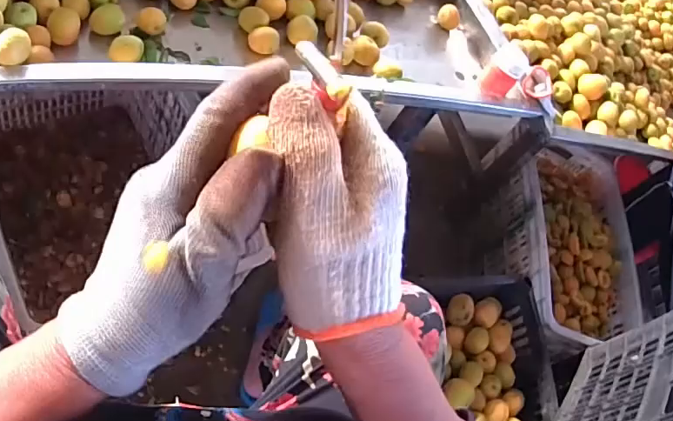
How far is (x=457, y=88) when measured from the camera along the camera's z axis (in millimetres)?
856

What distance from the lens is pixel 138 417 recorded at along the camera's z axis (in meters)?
0.238

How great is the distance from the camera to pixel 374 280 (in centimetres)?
23.2

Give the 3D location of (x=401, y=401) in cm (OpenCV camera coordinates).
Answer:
(3.6, 9.1, 25.0)

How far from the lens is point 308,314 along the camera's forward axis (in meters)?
0.230

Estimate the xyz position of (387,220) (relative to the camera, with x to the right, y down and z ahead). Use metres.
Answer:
(0.022, 0.004, 0.235)

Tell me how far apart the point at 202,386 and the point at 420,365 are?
2.168 ft

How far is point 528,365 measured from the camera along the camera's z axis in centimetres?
87.8

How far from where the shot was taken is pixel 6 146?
0.843m

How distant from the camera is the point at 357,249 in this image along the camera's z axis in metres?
0.224

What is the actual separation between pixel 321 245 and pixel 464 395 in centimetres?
64.1

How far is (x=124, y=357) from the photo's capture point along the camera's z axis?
0.209m

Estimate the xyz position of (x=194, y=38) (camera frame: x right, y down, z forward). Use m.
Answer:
(-0.183, -0.235, 0.680)

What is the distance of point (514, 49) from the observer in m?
0.779
